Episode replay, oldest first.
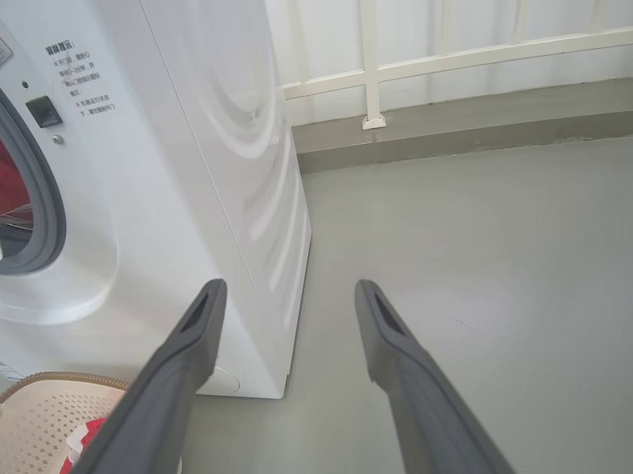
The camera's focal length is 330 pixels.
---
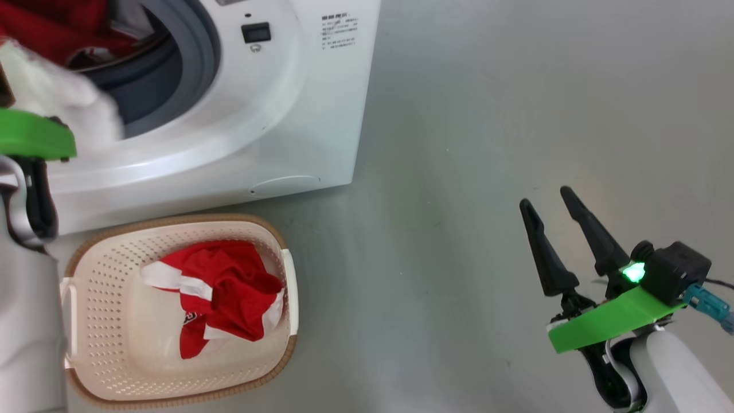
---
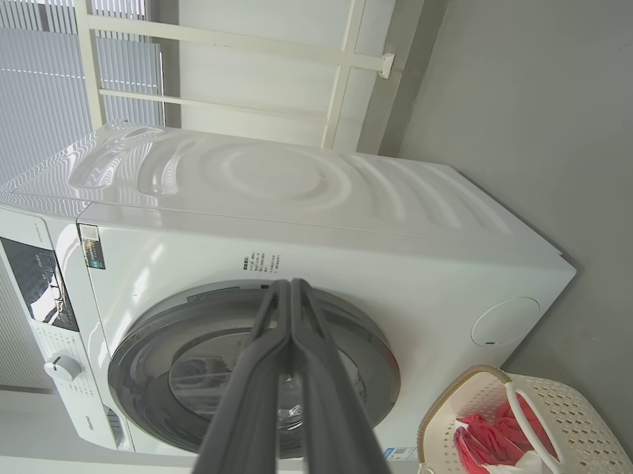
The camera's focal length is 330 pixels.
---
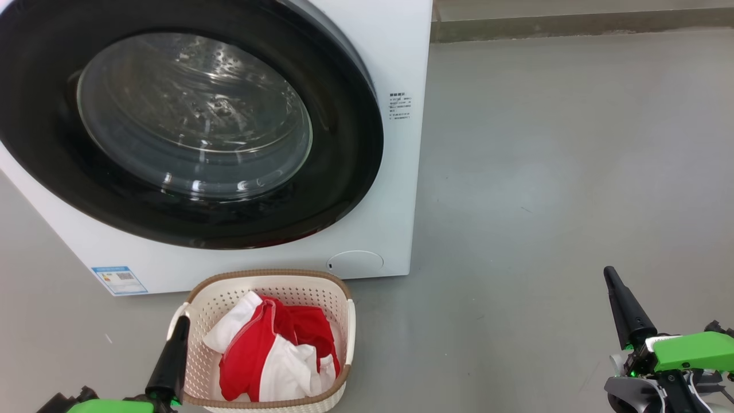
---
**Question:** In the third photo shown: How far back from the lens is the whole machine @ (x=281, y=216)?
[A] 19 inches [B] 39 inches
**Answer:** A

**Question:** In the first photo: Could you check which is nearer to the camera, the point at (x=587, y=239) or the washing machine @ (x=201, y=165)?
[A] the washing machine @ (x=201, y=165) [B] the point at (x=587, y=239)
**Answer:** A

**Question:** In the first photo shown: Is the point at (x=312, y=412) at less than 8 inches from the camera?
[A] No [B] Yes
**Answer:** A

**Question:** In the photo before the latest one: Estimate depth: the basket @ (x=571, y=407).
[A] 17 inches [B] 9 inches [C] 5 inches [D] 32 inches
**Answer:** A

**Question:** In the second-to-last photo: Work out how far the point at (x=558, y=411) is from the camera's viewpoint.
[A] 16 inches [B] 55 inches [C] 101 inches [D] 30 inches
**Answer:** A

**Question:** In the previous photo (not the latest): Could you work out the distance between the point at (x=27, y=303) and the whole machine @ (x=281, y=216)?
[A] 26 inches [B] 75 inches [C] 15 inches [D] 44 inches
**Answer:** C

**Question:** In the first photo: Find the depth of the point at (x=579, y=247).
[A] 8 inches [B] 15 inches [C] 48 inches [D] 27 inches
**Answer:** D

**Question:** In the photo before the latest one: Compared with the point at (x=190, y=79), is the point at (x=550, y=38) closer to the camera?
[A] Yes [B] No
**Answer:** A

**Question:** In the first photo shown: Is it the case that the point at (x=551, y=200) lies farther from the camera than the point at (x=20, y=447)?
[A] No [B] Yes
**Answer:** B

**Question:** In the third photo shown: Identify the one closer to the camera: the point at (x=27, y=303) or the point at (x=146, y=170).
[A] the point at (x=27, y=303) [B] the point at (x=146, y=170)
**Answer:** A

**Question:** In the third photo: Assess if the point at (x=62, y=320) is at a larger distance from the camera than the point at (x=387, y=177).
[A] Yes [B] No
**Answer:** B

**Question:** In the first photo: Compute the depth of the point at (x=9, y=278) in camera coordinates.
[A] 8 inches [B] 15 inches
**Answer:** B

